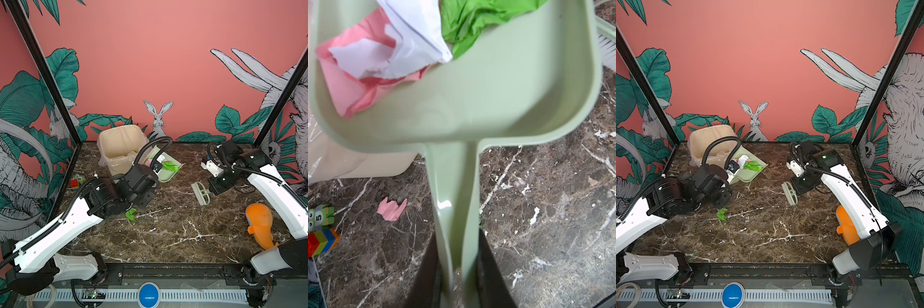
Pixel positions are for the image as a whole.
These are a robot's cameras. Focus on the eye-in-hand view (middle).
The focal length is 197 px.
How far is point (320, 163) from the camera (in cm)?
23.1
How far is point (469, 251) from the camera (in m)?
0.07
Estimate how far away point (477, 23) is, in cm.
9.6
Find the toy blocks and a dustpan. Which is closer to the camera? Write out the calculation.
Toy blocks: at (317, 241), depth ≈ 42.1 cm
Dustpan: at (486, 103), depth ≈ 9.7 cm
Comparison: 9.7 < 42.1
Closer: dustpan
